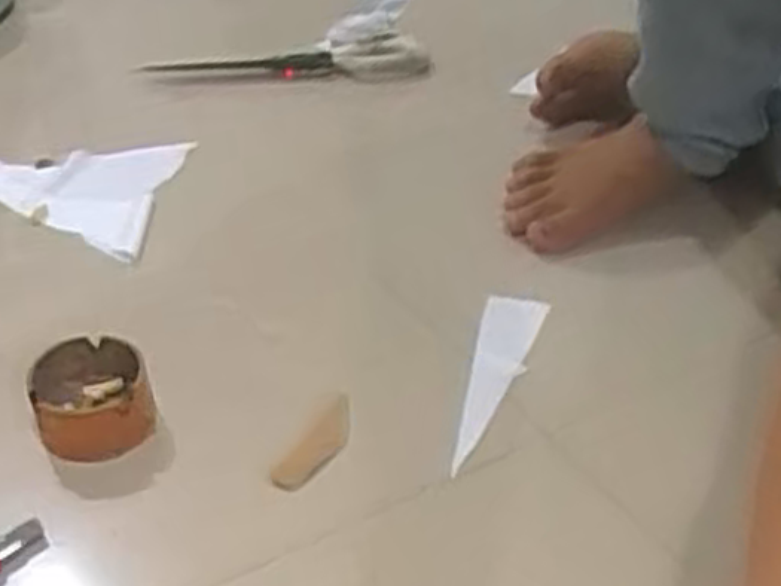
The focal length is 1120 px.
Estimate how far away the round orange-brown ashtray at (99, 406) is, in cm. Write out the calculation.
Opposite edges: (28, 401), (156, 401)
True size ≈ 9.0 cm
Size in pixels = 156 − 28 = 128 px
Distance from the camera = focal length × true size ÷ size in pixels = 1120 × 9.0 ÷ 128 = 78.8 cm
